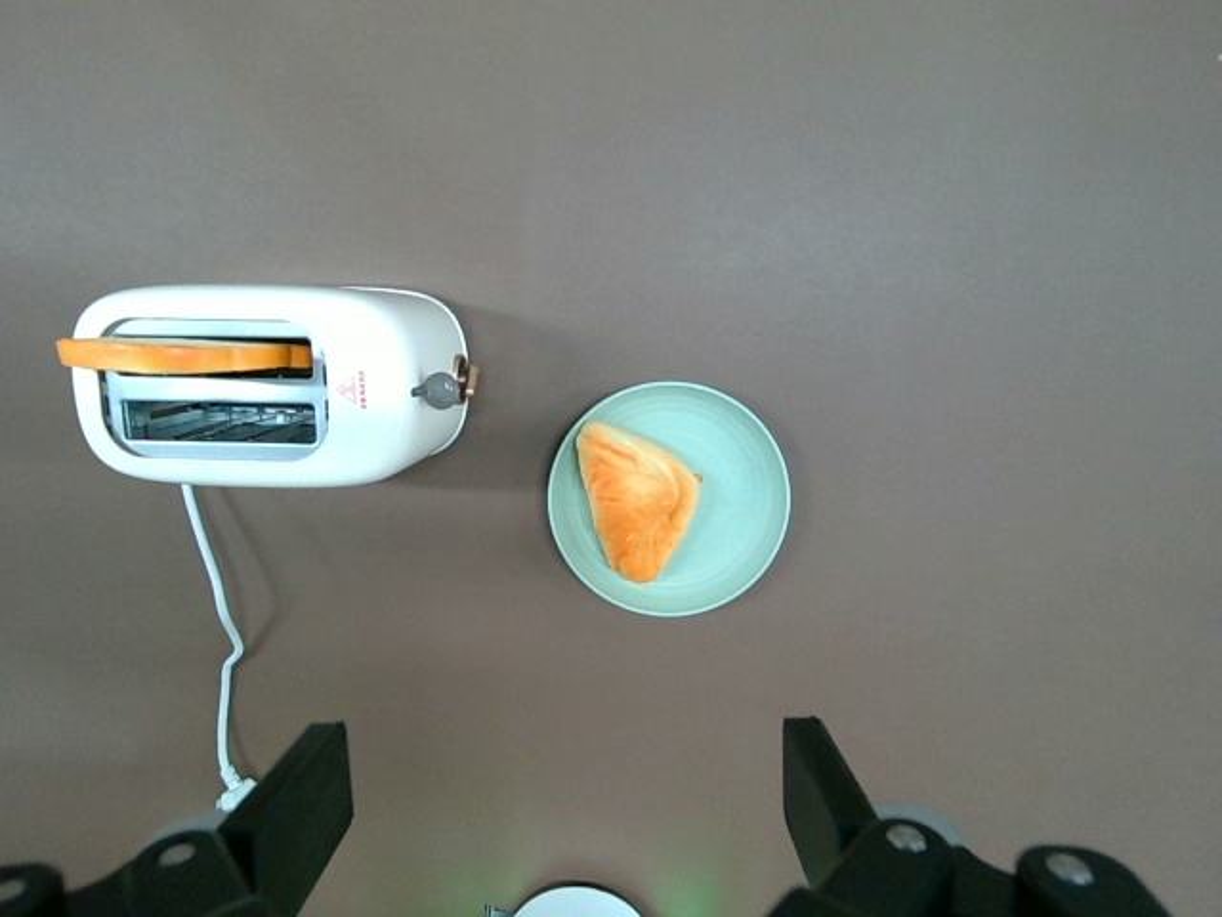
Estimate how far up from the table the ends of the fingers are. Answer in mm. 479 mm
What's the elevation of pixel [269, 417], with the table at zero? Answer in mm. 134 mm
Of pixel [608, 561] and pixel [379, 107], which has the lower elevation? Pixel [379, 107]
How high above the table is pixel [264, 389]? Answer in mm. 155 mm
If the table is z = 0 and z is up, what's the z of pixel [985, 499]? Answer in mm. 0 mm
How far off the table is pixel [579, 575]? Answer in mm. 17 mm
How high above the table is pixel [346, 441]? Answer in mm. 161 mm
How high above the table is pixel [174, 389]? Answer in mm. 155 mm
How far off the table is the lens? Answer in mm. 622 mm
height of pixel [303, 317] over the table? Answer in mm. 164 mm
